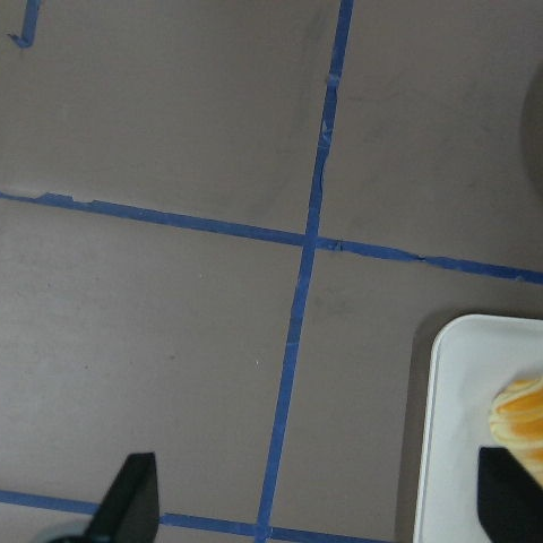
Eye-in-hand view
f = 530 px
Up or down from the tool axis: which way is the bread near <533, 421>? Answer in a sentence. To aim directly at the bread near <533, 421>, the end effector must shift, in its own frame, down.
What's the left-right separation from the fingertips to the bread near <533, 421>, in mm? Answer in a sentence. For the fingers to line up with the bread near <533, 421>, the hand should shift 181 millimeters to the right.
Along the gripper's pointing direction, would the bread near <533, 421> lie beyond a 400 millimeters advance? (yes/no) no
